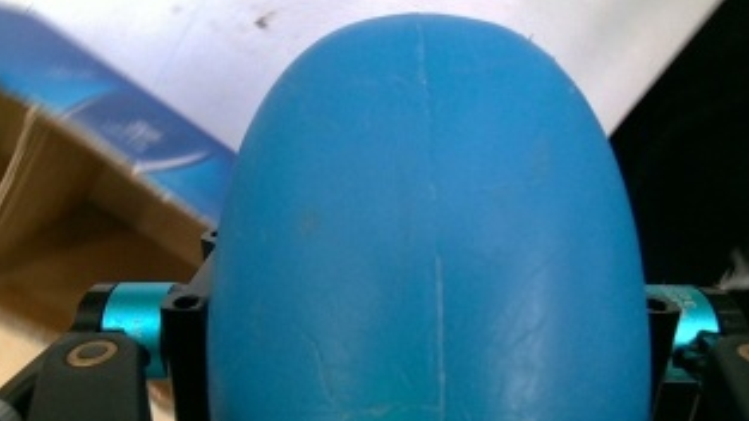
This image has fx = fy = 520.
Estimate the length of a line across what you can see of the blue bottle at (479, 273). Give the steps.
True size ≈ 6.2 cm
Edge pixels: (214, 273), (640, 273)
Size in the image = 640 - 214 = 426 px
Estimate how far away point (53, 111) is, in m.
0.22
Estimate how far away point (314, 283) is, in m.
0.07
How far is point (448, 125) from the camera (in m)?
0.07
